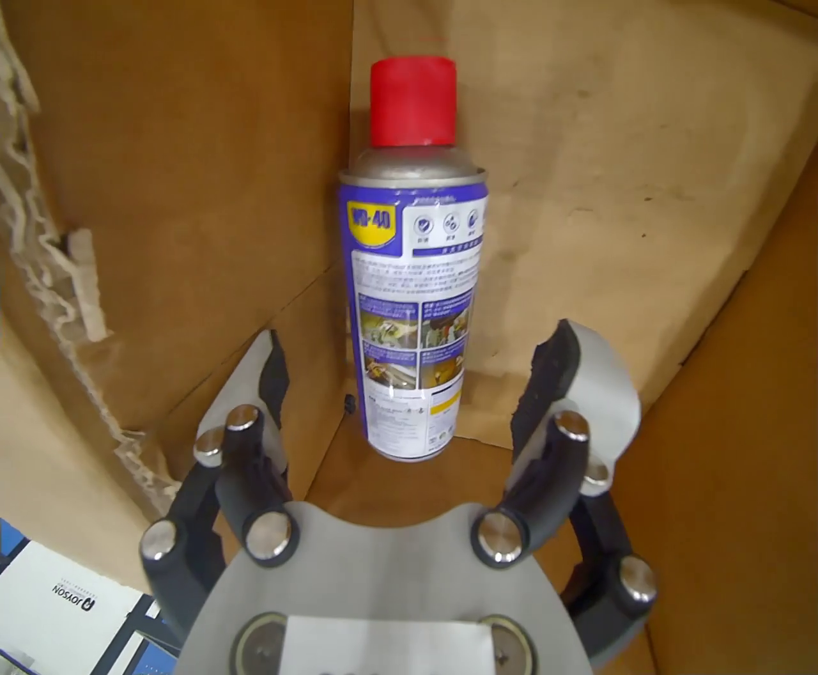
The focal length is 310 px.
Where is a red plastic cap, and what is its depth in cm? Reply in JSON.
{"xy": [413, 92], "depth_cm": 10.8}
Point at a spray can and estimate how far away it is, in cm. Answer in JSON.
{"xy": [413, 197], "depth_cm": 11.5}
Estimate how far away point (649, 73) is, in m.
0.112
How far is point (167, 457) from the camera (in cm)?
8.7
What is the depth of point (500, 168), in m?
0.145
